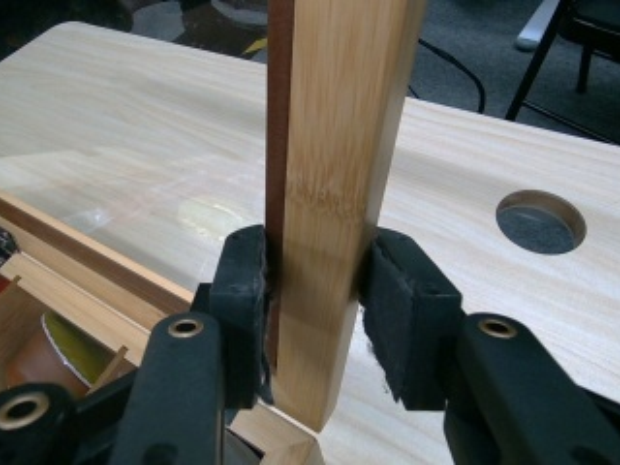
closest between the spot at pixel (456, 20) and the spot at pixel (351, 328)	The spot at pixel (351, 328).
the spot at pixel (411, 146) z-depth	31.6 cm.
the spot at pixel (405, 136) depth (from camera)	32.2 cm.
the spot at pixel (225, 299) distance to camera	7.0 cm.
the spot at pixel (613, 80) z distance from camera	127.7 cm.
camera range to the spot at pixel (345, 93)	6.3 cm.
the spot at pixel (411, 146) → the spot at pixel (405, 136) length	1.1 cm.
